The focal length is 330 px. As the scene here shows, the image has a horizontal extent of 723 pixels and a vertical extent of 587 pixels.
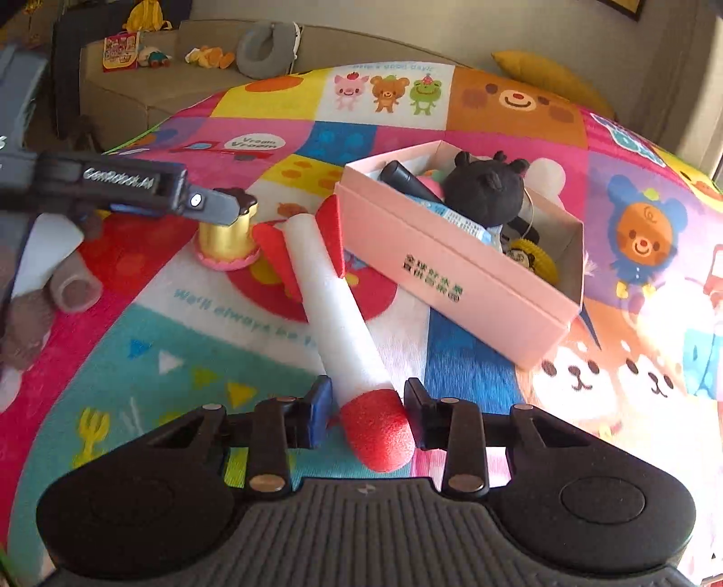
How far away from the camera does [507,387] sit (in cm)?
21.7

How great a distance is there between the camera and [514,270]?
0.664ft

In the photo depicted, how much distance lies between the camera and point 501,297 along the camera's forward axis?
216 millimetres

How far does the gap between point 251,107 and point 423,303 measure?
17.55 inches

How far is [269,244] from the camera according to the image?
0.212 m

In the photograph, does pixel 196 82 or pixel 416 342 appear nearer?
pixel 416 342

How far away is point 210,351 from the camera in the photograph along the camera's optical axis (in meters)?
0.180

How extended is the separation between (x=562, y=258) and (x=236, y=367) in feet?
1.114

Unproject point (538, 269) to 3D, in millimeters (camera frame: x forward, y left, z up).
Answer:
(296, -173, 37)

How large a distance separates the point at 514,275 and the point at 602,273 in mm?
249

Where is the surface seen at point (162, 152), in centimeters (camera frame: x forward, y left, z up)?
(36.4, 27.0, 21.0)

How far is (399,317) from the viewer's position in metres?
0.239

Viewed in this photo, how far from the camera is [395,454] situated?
11.9cm

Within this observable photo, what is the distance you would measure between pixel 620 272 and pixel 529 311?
0.258 m

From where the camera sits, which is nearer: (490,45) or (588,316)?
(588,316)

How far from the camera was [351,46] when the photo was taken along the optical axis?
38.61 inches

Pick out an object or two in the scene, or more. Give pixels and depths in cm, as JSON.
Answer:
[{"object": "beige sofa", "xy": [181, 77], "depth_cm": 101.9}, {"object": "black plush", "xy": [490, 192], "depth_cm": 28.8}, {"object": "pink box", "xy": [457, 276], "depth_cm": 22.7}, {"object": "white foam rocket", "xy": [337, 312], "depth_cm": 15.1}]

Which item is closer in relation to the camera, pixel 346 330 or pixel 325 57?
pixel 346 330
